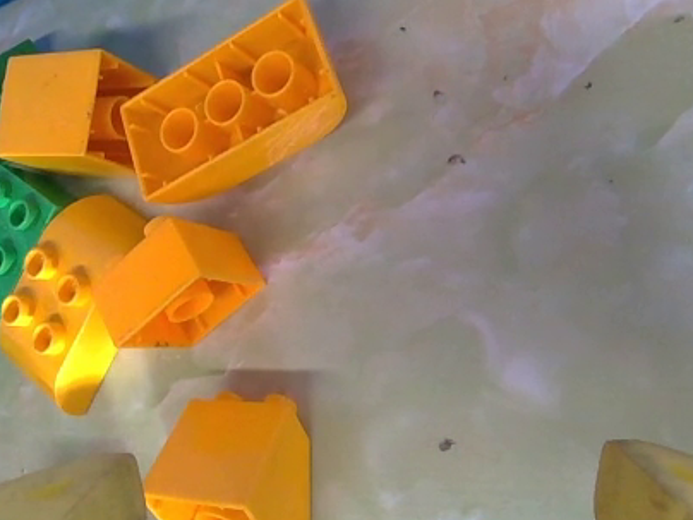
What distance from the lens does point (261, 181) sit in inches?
7.77

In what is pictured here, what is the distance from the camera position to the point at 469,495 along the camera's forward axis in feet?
0.537

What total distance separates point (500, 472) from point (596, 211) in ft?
0.217

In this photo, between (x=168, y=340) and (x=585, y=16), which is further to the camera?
(x=168, y=340)

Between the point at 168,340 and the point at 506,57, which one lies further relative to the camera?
the point at 168,340

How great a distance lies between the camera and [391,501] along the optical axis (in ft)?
0.563

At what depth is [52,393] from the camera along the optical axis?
0.661ft

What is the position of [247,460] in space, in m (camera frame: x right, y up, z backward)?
(-0.023, -0.048, -0.162)

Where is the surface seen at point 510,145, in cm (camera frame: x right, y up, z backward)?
(4.2, 2.9, -16.8)

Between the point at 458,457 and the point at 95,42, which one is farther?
the point at 95,42

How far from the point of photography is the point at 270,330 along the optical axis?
0.191m

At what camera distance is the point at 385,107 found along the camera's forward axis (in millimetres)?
183

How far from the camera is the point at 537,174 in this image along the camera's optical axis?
164mm

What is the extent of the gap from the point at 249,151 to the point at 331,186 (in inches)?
1.00

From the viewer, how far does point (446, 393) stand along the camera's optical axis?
168 millimetres

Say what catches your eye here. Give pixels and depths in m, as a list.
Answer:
- orange lego [232,477]: 0.161 m

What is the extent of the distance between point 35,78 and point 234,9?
0.064m

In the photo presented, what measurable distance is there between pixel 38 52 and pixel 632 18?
0.195 meters
